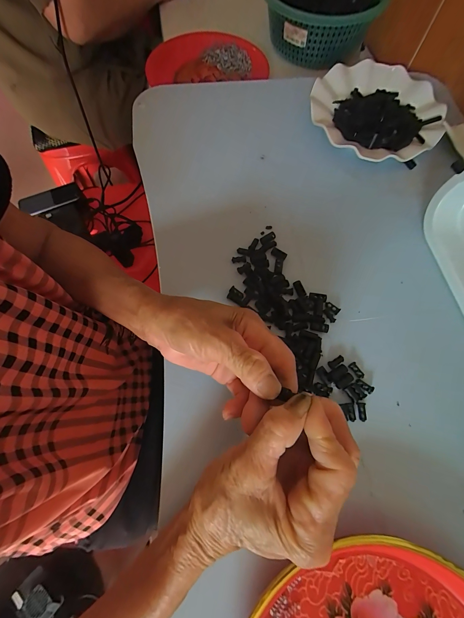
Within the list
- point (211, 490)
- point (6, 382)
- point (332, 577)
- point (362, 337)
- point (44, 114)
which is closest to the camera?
point (211, 490)

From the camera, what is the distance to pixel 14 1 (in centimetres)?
50.8

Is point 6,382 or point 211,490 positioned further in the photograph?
point 6,382

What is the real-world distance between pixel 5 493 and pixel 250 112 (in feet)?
1.609

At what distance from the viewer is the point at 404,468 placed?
0.234 meters

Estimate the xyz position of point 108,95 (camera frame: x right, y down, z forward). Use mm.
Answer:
(-312, -538, 658)

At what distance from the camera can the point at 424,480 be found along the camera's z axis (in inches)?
9.01

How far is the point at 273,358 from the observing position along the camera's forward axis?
7.63 inches

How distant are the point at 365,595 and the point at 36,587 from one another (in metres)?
0.590

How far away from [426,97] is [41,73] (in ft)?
2.492

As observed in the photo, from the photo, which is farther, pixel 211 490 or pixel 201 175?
pixel 201 175

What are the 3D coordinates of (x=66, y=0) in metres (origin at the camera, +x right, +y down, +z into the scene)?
(-0.310, -0.577, 0.487)

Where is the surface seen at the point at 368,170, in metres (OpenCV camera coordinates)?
(0.181, -0.184, 0.347)

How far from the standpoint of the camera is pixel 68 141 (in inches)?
28.06

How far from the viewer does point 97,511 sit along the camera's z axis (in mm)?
320

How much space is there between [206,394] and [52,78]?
77.9 centimetres

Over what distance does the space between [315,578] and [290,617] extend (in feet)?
0.098

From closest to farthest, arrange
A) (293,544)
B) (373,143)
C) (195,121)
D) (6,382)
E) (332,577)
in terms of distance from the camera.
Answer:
(293,544) < (6,382) < (332,577) < (373,143) < (195,121)

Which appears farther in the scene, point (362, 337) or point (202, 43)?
point (202, 43)

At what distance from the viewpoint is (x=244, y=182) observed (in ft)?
1.531

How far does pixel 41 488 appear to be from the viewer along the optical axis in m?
0.201

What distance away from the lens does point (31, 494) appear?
0.193m

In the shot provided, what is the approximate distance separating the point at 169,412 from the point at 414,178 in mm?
413
